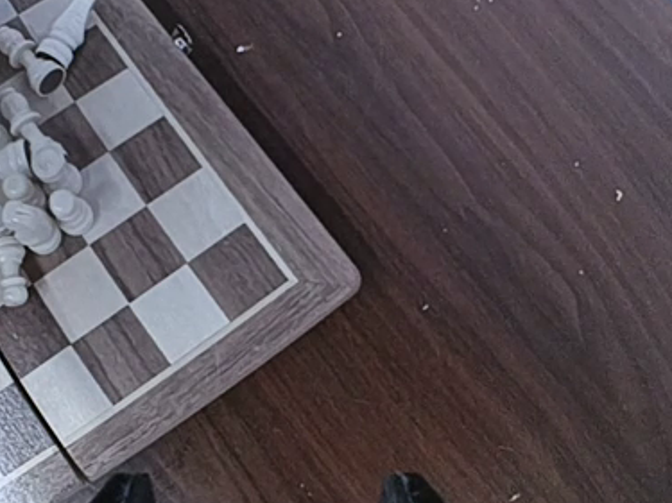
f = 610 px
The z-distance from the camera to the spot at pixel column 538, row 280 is 30.4 cm.
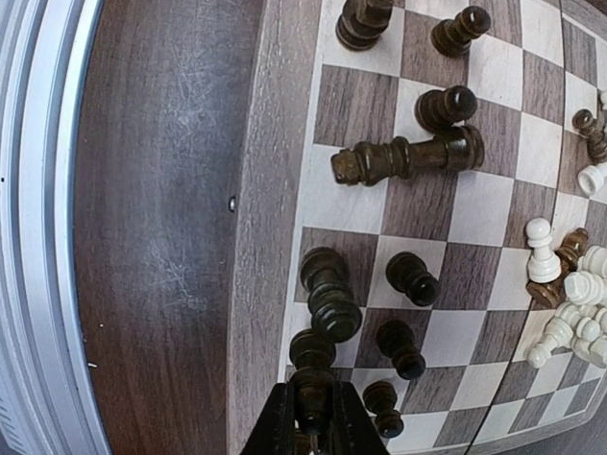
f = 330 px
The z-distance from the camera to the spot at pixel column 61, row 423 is 16.6 cm.
